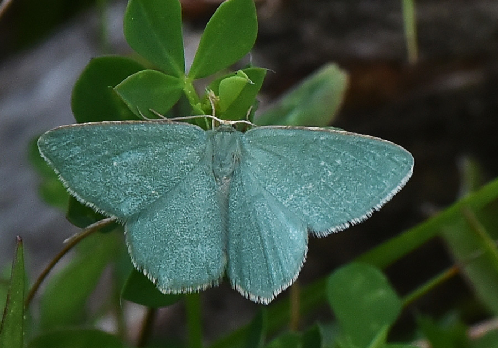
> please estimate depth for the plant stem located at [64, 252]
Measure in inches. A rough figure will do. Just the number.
3
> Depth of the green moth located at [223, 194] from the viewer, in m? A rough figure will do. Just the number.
0.07
